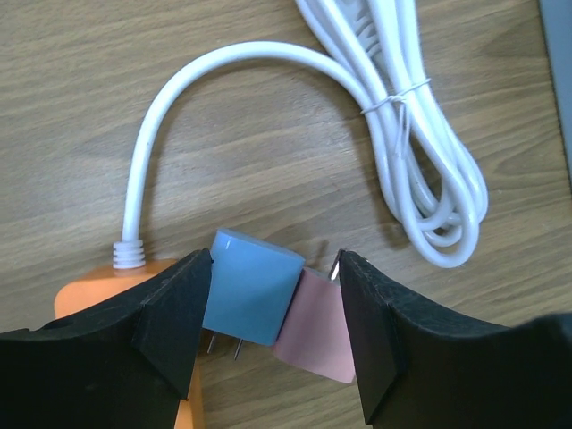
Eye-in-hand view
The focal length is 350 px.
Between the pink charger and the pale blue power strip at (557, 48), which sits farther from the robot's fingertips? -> pale blue power strip
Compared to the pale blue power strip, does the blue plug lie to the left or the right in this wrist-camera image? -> left
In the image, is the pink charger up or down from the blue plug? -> down
